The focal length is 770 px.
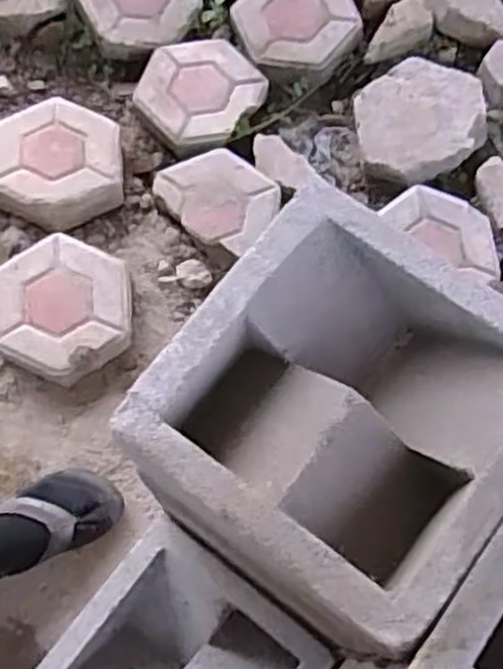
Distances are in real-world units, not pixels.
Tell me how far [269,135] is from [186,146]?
138 mm

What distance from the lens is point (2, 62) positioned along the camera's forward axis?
129.6cm

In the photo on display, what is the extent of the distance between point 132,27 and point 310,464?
1.119 meters

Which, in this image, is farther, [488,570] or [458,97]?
[458,97]

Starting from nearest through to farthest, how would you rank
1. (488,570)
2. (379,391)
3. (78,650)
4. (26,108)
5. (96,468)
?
1. (488,570)
2. (379,391)
3. (78,650)
4. (96,468)
5. (26,108)

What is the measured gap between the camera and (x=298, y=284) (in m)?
0.461

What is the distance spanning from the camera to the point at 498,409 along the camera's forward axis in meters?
0.427

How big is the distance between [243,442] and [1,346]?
29.59 inches

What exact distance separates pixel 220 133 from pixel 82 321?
0.391m

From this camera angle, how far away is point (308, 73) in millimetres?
1316

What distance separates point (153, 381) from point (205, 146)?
883 mm

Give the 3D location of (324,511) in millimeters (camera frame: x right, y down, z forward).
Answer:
(40, 98, 419)

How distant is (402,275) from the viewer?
45.5 centimetres

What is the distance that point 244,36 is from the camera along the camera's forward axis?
1319mm

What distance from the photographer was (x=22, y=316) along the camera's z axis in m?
1.106

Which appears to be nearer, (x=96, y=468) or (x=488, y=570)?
(x=488, y=570)

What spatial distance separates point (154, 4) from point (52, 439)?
2.498ft

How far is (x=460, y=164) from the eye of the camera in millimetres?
1275

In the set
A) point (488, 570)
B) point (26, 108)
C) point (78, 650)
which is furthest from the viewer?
point (26, 108)

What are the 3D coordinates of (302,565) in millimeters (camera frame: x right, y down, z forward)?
(26, 119, 388)

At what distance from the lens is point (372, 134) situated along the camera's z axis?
1.266 meters

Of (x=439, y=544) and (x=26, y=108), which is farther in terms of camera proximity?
(x=26, y=108)

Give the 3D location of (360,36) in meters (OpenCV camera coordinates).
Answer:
(0.185, -0.507, 1.338)
